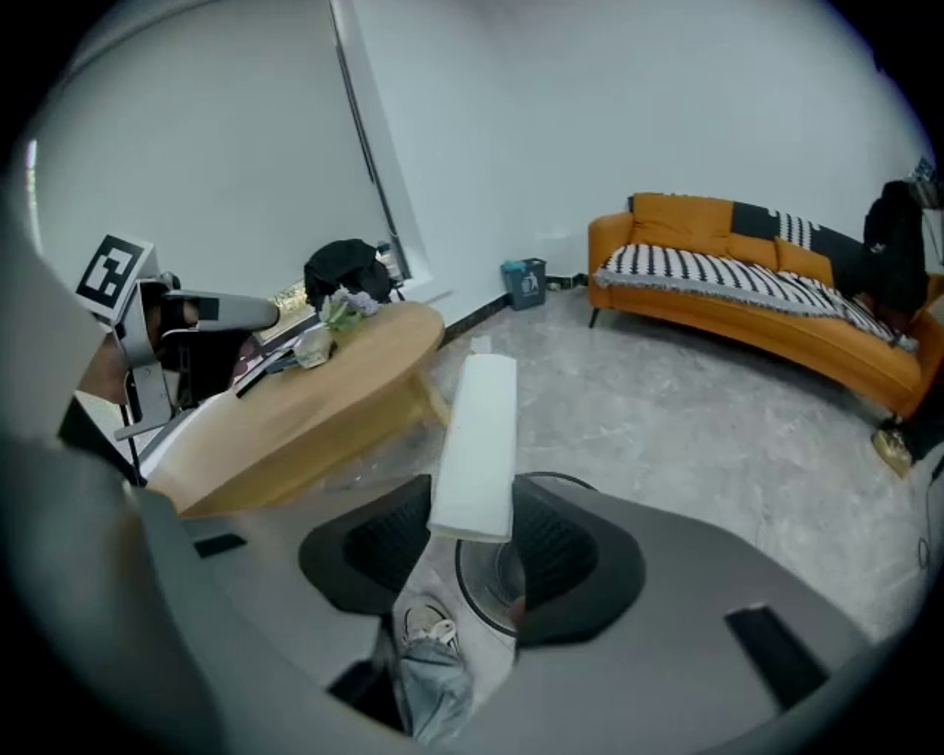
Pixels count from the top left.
Let's figure out how wide the long white carton is.
[A] 9 mm [B] 33 mm [C] 17 mm
Answer:
B
How far into the scene is the long white carton, counting from the camera?
[A] 57 mm [B] 102 mm
Answer:
B
